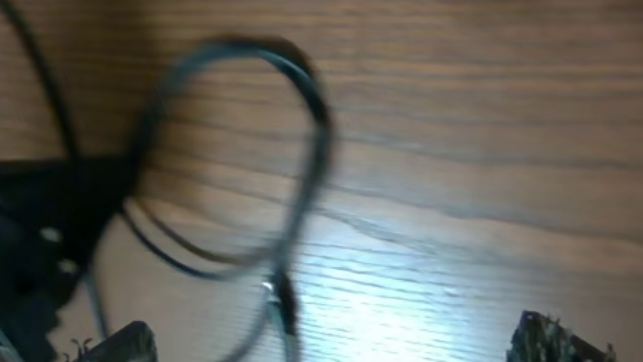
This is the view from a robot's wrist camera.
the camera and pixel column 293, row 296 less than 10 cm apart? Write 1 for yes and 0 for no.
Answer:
0
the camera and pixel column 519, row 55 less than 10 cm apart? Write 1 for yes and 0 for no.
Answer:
0
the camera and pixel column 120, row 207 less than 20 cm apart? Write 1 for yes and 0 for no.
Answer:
0
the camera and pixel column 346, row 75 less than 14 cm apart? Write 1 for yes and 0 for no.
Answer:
0
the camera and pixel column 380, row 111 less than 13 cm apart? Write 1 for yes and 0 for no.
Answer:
0
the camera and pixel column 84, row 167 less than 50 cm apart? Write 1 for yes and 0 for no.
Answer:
1
